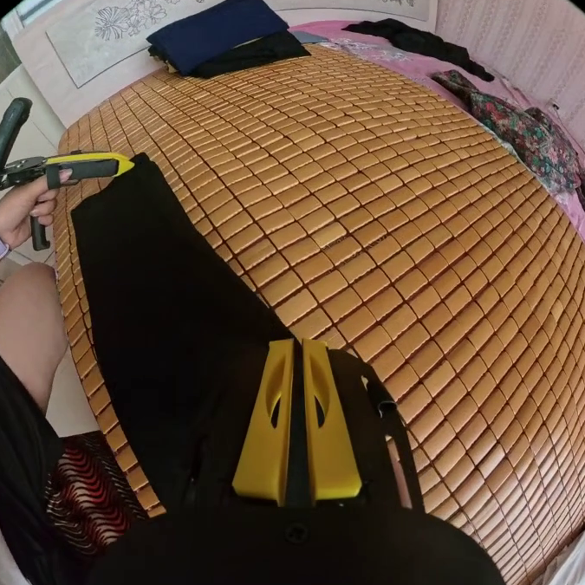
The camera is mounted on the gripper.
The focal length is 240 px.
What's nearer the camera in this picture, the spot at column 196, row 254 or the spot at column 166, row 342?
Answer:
the spot at column 166, row 342
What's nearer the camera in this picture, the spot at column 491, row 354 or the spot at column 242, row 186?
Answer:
the spot at column 491, row 354
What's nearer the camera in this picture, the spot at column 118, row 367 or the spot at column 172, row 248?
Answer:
the spot at column 118, row 367
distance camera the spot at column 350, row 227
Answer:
27 cm
